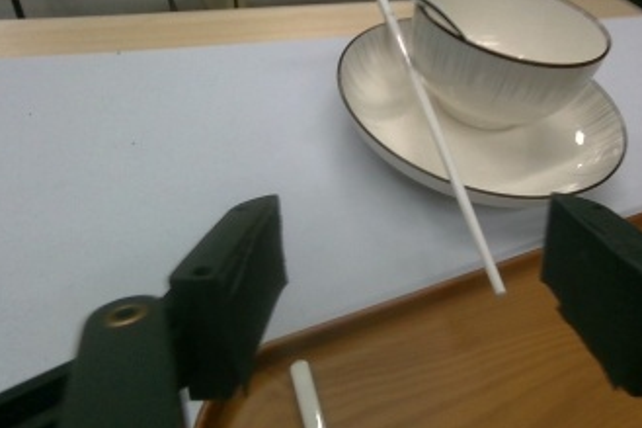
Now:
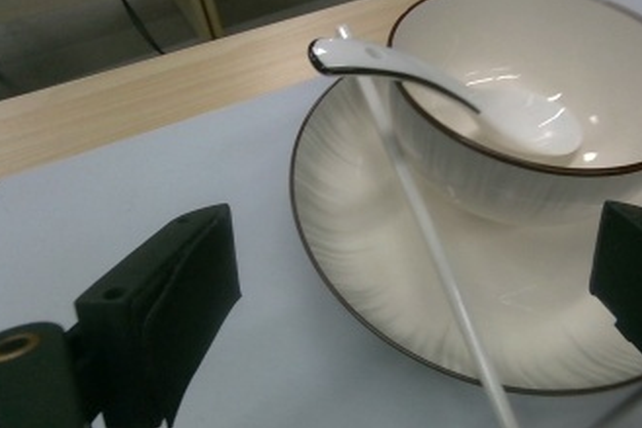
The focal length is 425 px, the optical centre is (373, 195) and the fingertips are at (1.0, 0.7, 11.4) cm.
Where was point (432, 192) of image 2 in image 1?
[435, 99]
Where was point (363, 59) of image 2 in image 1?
out of view
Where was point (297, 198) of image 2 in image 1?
[343, 86]
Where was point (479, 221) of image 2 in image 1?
[460, 124]
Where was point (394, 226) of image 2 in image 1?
[398, 121]
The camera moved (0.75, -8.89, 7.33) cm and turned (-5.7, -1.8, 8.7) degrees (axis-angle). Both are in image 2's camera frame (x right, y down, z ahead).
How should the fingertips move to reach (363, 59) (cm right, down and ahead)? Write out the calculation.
Match in image 1: out of view, so can't triangulate
Depth ≈ 13.2 cm
Right of the camera = (x − centre x) × depth ÷ focal length = (363 − 373) × 13.2 ÷ 425 = -0.3 cm
Down from the camera = (y − centre y) × depth ÷ focal length = (59 − 195) × 13.2 ÷ 425 = -4.2 cm
Offset = (right, down, depth) − fingertips = (-0.3, -4.2, 13.2) − (1.0, 0.7, 11.4) = (-1.3, -4.9, 1.8) cm
Is that point where the fingertips would close? no
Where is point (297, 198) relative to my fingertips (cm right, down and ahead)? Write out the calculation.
Match in image 1: (343, 86)
Lens distortion: small
With the camera's turn undone = (343, 86) rotated by (5.7, 1.8, -8.7) degrees = (336, 45)
Parallax in y = 45 − 198 = -153 px
Pixels from centre = 45 − 195 = -150 px
Depth = (focal length × move down − pixels from centre × move ahead) ÷ parallax = (425 × (-8.89) − (-150) × 7.33) ÷ (-153) = (-3778.25 − (-1099.5)) ÷ (-153) = -2678.75 ÷ (-153) = 17.5 cm
Right of the camera = (x − centre x) × depth ÷ focal length = (297 − 373) × 17.5 ÷ 425 = -3.1 cm
Down from the camera = (y − centre y) × depth ÷ focal length = (198 − 195) × 17.5 ÷ 425 = 0.1 cm
Offset = (right, down, depth) − fingertips = (-3.1, 0.1, 17.5) − (1.0, 0.7, 11.4) = (-4.1, -0.6, 6.1) cm
Is that point where the fingertips would close? no
